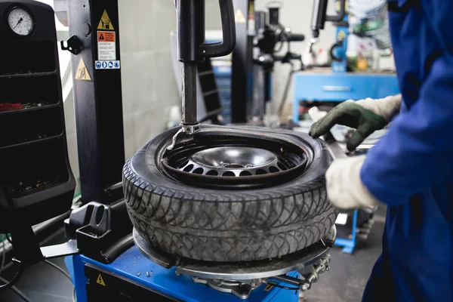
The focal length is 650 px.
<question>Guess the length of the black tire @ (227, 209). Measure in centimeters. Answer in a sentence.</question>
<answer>In the real world, the longest dimension of the black tire @ (227, 209) is about 51.7 centimeters.</answer>
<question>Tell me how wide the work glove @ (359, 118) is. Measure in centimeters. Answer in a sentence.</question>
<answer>A grasp on the work glove @ (359, 118) requires a jaw opening of about 11.4 centimeters.</answer>
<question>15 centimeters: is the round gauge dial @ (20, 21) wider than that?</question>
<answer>nope</answer>
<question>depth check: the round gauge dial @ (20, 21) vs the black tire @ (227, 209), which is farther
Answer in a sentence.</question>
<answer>Ranking the round gauge dial @ (20, 21) and the black tire @ (227, 209) by depth, the farther comes out as the round gauge dial.</answer>
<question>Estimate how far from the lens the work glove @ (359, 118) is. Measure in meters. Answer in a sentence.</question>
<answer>Looking through the camera, the work glove @ (359, 118) is about 1.805 meters away.</answer>
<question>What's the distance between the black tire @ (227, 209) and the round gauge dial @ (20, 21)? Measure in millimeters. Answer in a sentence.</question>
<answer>The actual distance between the black tire @ (227, 209) and the round gauge dial @ (20, 21) is close to 818 millimeters.</answer>
